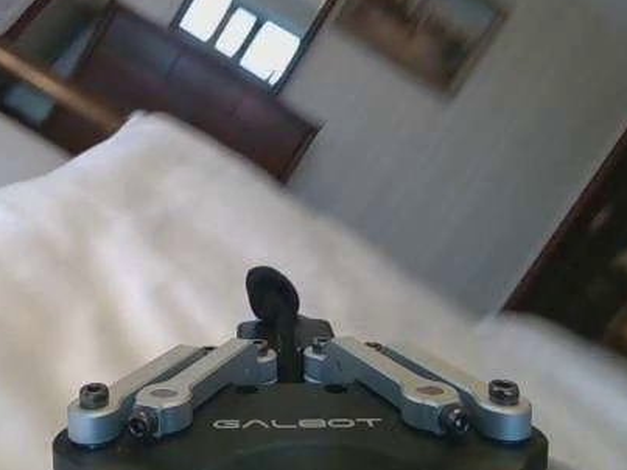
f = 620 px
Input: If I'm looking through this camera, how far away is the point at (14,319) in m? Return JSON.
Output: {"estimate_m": 0.25}
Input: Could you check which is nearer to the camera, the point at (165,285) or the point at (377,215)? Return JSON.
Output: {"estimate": "point at (165,285)"}
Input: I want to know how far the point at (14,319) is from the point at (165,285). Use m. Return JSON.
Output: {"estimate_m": 0.15}
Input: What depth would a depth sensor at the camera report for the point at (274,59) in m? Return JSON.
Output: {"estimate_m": 3.28}
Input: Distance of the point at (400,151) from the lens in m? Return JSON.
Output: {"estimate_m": 3.52}
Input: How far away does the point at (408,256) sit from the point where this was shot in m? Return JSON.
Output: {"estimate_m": 3.66}
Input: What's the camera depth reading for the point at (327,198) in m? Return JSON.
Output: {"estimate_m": 3.52}
